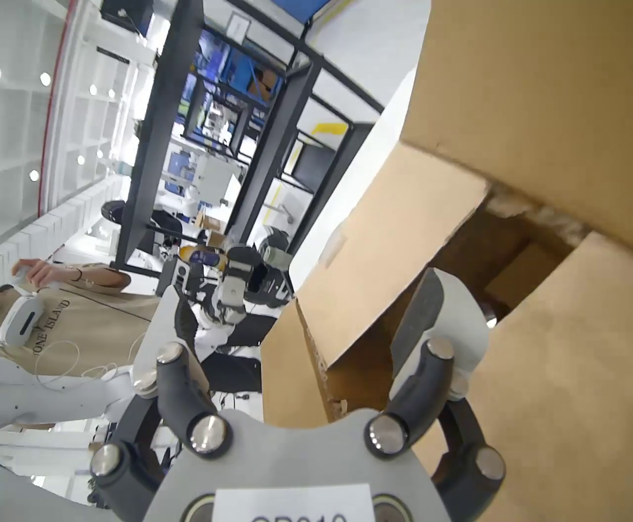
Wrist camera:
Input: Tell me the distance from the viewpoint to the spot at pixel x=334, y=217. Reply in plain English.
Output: The depth of the spot at pixel x=334, y=217 is 63.7 cm.
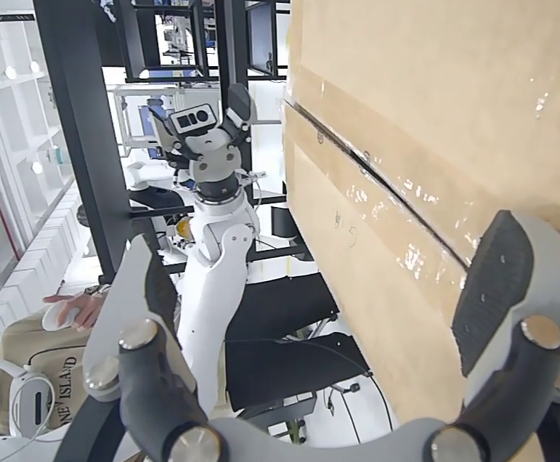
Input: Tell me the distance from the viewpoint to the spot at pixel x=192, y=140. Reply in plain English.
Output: The depth of the spot at pixel x=192, y=140 is 46.4 cm.
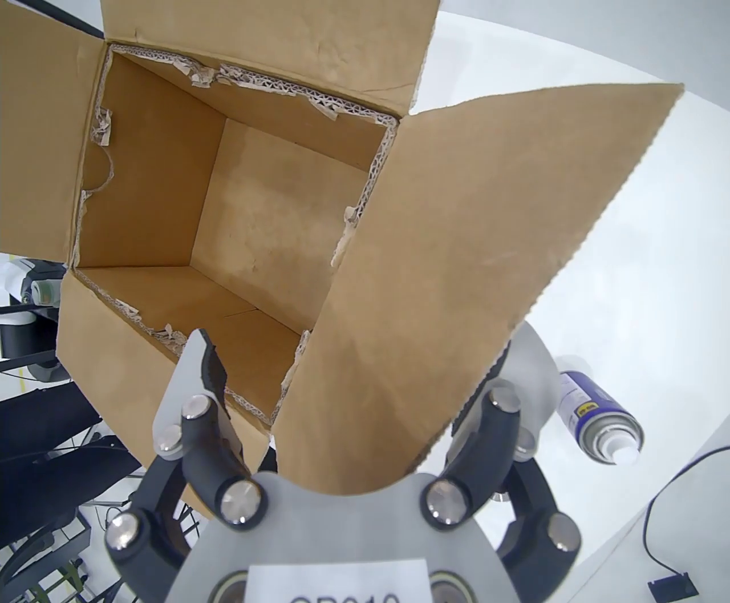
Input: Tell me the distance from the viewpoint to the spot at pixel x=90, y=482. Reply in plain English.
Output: The depth of the spot at pixel x=90, y=482 is 65.5 cm.
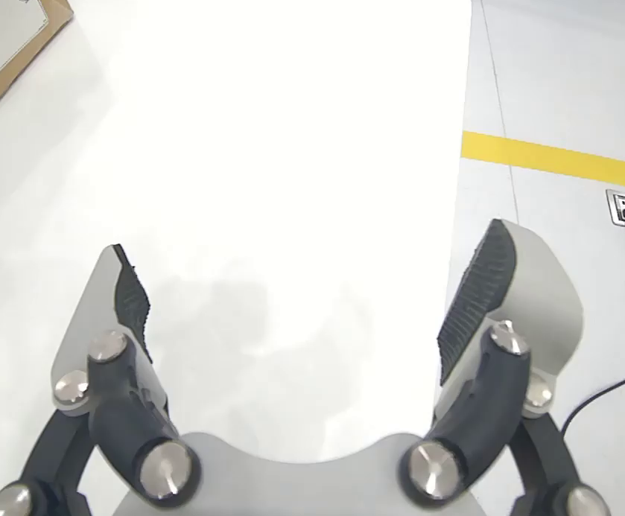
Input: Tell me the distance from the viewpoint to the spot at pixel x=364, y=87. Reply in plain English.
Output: The depth of the spot at pixel x=364, y=87 is 27.0 cm.
